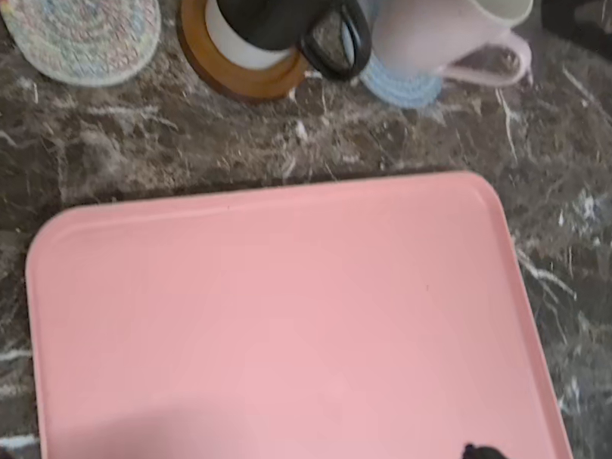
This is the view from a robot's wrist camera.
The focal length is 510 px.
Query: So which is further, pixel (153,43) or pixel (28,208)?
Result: pixel (153,43)
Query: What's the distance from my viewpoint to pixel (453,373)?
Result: 41.3 centimeters
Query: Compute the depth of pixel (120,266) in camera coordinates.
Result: 30.0 centimeters
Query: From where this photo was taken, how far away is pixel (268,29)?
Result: 31.8 centimeters
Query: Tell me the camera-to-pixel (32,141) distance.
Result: 29.0 centimeters
